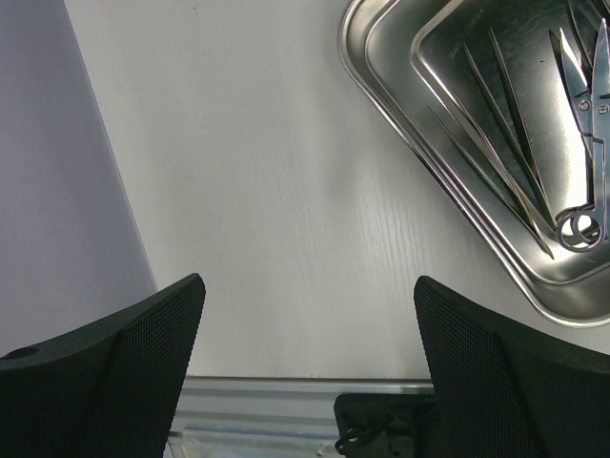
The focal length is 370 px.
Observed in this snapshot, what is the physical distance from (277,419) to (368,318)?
0.154 m

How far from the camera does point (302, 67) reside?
264 millimetres

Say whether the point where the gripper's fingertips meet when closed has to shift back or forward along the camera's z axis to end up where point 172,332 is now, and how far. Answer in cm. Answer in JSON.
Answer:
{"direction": "back", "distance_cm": 3.3}

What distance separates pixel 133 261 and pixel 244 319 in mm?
125

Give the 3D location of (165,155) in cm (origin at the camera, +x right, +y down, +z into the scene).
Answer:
(-12.6, -6.6, 31.9)

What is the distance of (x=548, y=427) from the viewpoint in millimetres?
66

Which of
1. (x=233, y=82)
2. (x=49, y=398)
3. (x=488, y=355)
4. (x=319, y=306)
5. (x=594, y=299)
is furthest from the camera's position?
(x=319, y=306)

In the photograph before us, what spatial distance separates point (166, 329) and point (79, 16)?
318mm

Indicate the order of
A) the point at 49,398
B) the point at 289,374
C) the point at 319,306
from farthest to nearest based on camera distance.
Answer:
the point at 289,374
the point at 319,306
the point at 49,398

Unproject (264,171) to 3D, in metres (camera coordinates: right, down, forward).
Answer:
(-0.037, -0.048, 0.296)

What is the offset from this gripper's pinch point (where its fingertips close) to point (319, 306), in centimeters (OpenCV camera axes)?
(0.8, 4.4, 16.9)

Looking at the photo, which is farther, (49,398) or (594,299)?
(594,299)

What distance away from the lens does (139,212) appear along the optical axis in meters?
0.345

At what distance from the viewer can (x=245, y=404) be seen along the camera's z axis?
37.6 centimetres

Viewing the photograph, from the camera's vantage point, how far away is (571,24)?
21.2 cm

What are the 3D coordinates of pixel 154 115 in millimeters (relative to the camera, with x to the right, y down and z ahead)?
(-132, -97, 311)

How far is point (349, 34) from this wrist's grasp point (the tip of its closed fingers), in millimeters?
152

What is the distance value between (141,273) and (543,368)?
367mm

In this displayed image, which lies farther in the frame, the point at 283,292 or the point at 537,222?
the point at 283,292

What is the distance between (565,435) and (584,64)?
233mm

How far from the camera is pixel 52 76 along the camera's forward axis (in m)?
0.327

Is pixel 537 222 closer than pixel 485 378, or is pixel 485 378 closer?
pixel 485 378

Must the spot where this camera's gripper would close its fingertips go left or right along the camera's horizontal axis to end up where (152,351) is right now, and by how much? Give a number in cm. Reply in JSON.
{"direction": "left", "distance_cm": 4.3}

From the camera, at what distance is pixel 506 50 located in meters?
0.225

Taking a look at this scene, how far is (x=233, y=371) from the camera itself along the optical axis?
37.0cm

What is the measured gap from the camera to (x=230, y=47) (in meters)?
0.274

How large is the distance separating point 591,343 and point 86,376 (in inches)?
12.36
